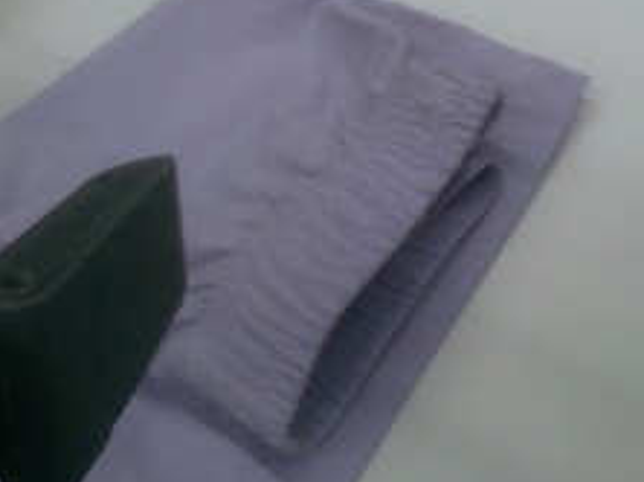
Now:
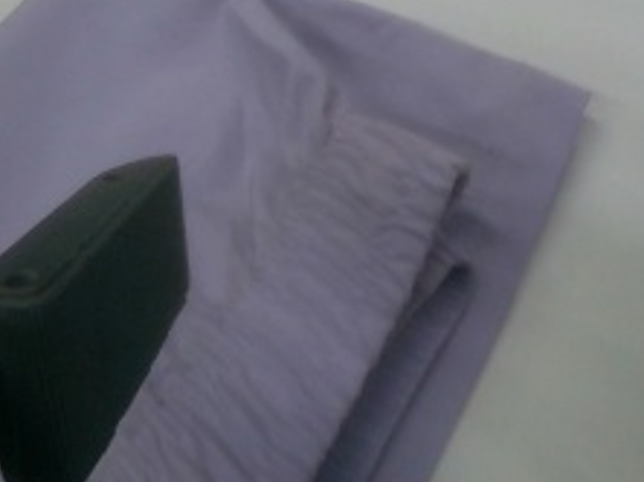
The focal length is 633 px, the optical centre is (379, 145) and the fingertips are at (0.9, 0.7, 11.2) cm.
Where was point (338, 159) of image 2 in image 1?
[411, 87]
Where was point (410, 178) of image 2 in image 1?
[464, 96]
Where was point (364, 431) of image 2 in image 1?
[415, 268]
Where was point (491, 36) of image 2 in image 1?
[519, 41]
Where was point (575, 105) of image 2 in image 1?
[579, 85]
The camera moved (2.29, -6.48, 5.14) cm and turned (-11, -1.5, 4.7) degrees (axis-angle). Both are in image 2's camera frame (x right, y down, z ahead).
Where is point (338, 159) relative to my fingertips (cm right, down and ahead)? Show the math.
Same point in image 1: (411, 87)
Lens distortion: small
With the camera's turn undone = (411, 87) rotated by (11, 1.5, -4.7) degrees = (419, -43)
Parallax in y = -43 - 159 = -202 px
Pixels from centre = -43 - 145 = -188 px
Depth = (focal length · move down - pixels from centre · move ahead) / parallax = (633 · (-6.48) - (-188) · 5.14) / (-202) = (-4101.84 - (-966.32)) / (-202) = -3135.52 / (-202) = 15.5 cm
Right of the camera = (x - centre x) · depth / focal length = (338 - 379) · 15.5 / 633 = -1.0 cm
Down from the camera = (y - centre y) · depth / focal length = (159 - 145) · 15.5 / 633 = 0.3 cm
Offset = (right, down, depth) - fingertips = (-1.0, 0.3, 15.5) - (0.9, 0.7, 11.2) = (-1.9, -0.4, 4.3) cm
Between the fingers? no
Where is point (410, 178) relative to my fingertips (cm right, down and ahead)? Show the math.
Same point in image 1: (464, 96)
Lens distortion: small
With the camera's turn undone = (464, 96) rotated by (11, 1.5, -4.7) degrees = (475, -38)
Parallax in y = -38 - 178 = -216 px
Pixels from centre = -38 - 145 = -183 px
Depth = (focal length · move down - pixels from centre · move ahead) / parallax = (633 · (-6.48) - (-183) · 5.14) / (-216) = (-4101.84 - (-940.62)) / (-216) = -3161.22 / (-216) = 14.6 cm
Right of the camera = (x - centre x) · depth / focal length = (410 - 379) · 14.6 / 633 = 0.7 cm
Down from the camera = (y - centre y) · depth / focal length = (178 - 145) · 14.6 / 633 = 0.8 cm
Offset = (right, down, depth) - fingertips = (0.7, 0.8, 14.6) - (0.9, 0.7, 11.2) = (-0.2, 0.1, 3.4) cm
Between the fingers? no
